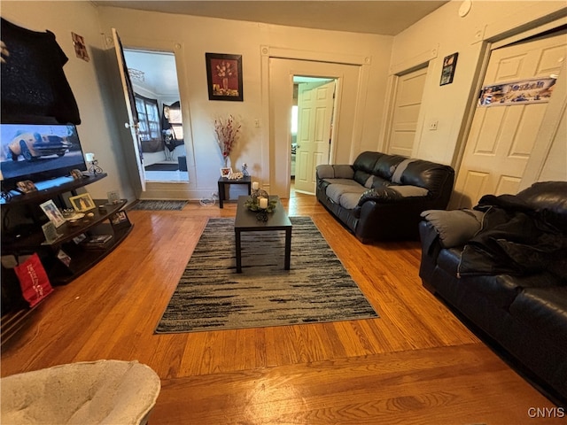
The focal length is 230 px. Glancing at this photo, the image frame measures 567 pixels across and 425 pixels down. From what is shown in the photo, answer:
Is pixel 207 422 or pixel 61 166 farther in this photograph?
pixel 61 166

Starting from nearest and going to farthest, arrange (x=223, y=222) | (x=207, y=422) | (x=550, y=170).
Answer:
(x=207, y=422), (x=550, y=170), (x=223, y=222)

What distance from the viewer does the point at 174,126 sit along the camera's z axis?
6266 millimetres

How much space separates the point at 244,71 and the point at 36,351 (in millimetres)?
3745

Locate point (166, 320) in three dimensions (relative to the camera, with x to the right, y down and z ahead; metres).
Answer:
(-0.77, 0.71, 1.51)

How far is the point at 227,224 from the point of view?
3.03 m

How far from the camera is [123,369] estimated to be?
32.1 inches

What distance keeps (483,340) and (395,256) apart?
40.2 inches

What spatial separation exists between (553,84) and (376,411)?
2.86 meters

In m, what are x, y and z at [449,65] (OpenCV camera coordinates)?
(1.98, -1.76, 2.76)

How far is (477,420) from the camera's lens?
1.04 metres

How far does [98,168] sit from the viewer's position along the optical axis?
263 cm

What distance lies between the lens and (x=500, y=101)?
2.34 meters

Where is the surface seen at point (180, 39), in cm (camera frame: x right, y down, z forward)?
(-146, -245, 326)

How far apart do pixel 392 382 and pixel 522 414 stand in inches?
22.3

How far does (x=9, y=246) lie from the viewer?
155 cm

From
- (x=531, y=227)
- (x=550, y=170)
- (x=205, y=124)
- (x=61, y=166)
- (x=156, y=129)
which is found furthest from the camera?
(x=156, y=129)

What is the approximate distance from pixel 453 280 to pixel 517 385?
1.90 feet

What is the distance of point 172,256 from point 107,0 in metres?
3.32

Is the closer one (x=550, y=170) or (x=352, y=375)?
(x=352, y=375)

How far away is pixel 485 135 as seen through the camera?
8.19 ft

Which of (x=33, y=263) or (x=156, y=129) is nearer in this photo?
(x=33, y=263)

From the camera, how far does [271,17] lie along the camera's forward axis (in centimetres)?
318
